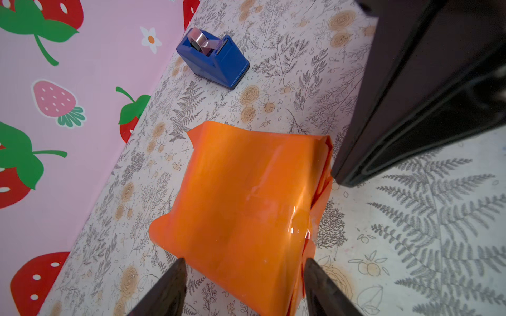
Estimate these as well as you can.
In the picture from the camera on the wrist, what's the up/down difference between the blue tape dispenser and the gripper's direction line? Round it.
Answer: Moving 11 centimeters up aligns it.
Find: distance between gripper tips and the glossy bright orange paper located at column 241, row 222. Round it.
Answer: Estimated at 6 centimeters.
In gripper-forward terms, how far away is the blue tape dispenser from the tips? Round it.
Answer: The blue tape dispenser: 29 centimeters.
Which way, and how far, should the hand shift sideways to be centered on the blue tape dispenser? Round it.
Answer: My estimate is 5 centimeters left.
